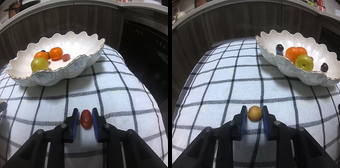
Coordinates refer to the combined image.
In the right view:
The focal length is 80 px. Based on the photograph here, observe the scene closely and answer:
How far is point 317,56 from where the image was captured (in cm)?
22.8

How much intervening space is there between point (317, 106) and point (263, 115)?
0.117 meters

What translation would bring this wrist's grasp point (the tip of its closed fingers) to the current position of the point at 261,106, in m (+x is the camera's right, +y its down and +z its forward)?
(0.013, -0.003, 0.002)

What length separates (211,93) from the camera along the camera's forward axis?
0.482ft

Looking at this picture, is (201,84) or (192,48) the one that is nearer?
(201,84)

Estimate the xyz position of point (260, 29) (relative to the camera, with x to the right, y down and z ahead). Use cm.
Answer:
(3.7, -42.6, 50.9)

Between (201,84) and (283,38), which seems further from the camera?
(283,38)

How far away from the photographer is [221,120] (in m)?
0.112

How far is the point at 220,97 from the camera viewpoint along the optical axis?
0.466ft

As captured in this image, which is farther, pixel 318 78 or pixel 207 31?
pixel 207 31

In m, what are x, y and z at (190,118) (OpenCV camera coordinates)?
(-0.129, 0.066, 0.106)

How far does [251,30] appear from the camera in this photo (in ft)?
1.690

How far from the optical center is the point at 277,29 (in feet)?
1.669

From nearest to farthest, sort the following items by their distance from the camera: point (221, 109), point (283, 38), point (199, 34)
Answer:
point (221, 109)
point (283, 38)
point (199, 34)

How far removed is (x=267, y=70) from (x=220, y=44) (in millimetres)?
590

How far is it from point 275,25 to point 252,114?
25.36 inches

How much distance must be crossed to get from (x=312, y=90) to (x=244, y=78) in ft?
0.525

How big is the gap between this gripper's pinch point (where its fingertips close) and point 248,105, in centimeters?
1.1

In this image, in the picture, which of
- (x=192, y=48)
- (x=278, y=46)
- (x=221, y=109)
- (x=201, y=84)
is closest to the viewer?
(x=221, y=109)

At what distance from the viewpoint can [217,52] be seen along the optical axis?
272 millimetres

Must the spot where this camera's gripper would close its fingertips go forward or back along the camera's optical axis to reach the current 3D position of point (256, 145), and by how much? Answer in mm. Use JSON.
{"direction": "back", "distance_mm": 42}

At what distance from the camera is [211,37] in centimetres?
50.5

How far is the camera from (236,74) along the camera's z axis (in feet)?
0.602

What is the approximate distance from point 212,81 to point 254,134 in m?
0.148

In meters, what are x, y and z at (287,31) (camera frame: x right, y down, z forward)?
(0.134, -0.222, 0.265)

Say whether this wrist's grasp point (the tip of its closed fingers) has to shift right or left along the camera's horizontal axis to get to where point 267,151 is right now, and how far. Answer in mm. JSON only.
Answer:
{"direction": "right", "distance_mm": 21}

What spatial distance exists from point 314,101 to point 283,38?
0.258 meters
